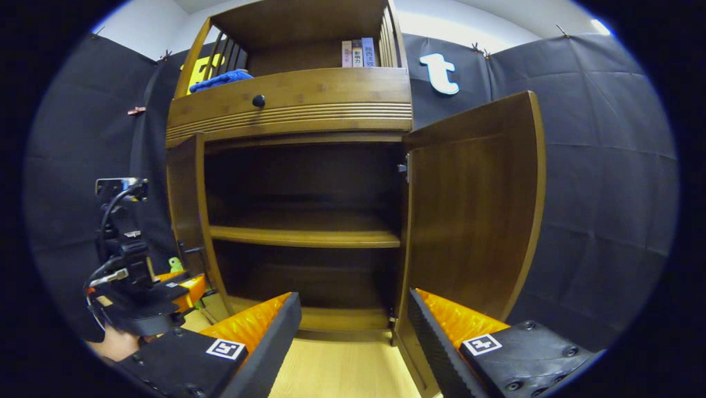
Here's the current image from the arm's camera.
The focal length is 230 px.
Depth-wise, of point (490, 88) and the drawer knob at (258, 100), the nearer is the drawer knob at (258, 100).
Depth-wise, of point (363, 358) and point (377, 55), the nearer is point (363, 358).
Depth-wise, of point (447, 352) and the blue cloth at (220, 81), the nearer is point (447, 352).
Depth-wise, of point (530, 185) and point (229, 95), the nearer is point (530, 185).
As far as I can tell, point (209, 134) is 37.5 centimetres from the camera.
